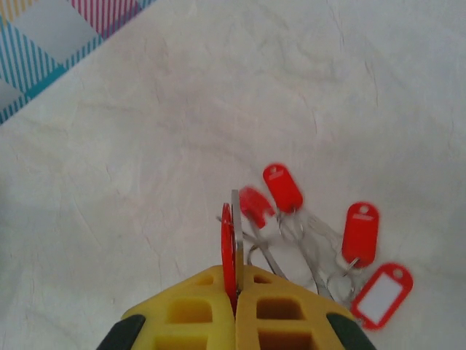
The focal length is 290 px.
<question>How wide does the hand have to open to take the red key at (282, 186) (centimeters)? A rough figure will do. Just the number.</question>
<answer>2</answer>
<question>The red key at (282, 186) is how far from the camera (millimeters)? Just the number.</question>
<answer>243</answer>
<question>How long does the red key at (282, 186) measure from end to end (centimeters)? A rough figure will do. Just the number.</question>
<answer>5</answer>
